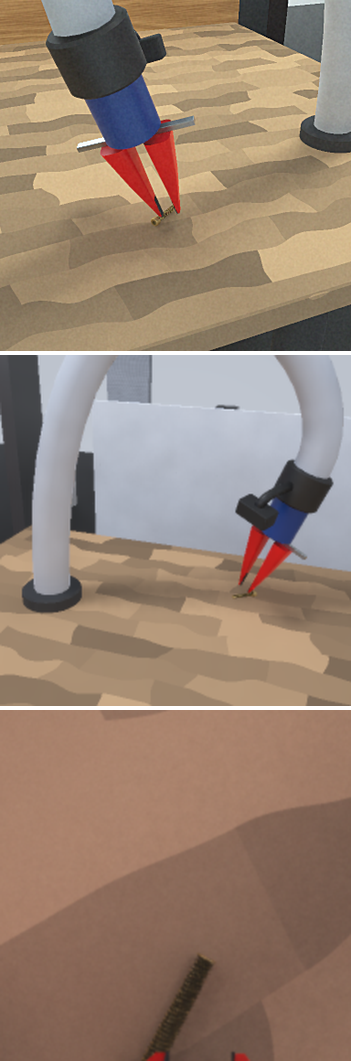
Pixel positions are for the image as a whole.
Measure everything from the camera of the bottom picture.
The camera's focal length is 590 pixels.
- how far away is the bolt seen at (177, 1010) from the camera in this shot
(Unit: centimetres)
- 15 centimetres
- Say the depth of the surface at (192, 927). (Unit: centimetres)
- 16 centimetres
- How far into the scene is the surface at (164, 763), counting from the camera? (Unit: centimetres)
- 16 centimetres
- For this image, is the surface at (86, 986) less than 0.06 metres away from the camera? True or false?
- false
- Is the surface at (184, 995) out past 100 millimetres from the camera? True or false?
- true
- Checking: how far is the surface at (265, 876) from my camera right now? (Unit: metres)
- 0.16 metres
